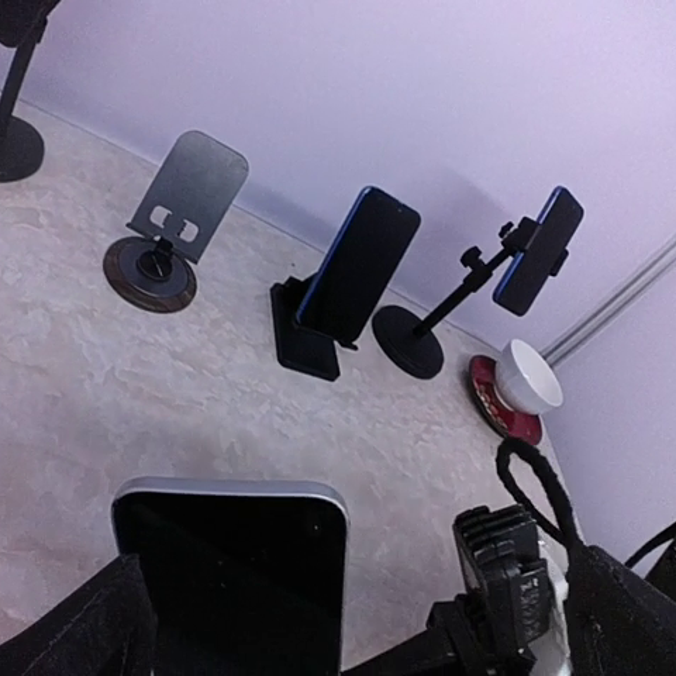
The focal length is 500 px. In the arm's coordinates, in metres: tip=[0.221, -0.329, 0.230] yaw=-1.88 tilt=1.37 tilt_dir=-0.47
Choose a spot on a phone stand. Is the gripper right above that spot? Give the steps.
Phone stand: pixel (202, 175)
Going straight down, the gripper lands at: (193, 646)
Error right in the picture ≈ -0.066 m
Error up in the picture ≈ 0.341 m
Picture right, in the arm's axes = (cos(yaw), sin(yaw)) = (cos(-1.88), sin(-1.88)) = (-0.304, -0.953)
Picture up, in the arm's axes = (-sin(yaw), cos(yaw)) = (0.953, -0.304)
Move = error right × picture right + error up × picture up = -0.066 × (-0.304, -0.953) + 0.341 × (0.953, -0.304) = (0.345, -0.041) m
Goal = tip + move = (0.221, -0.329) + (0.345, -0.041) = (0.566, -0.370) m
Distance to move = √(0.345² + (-0.041)²) = 0.347 m
Lined up (within 0.02 m)? 0.347 ≥ 0.02, so no
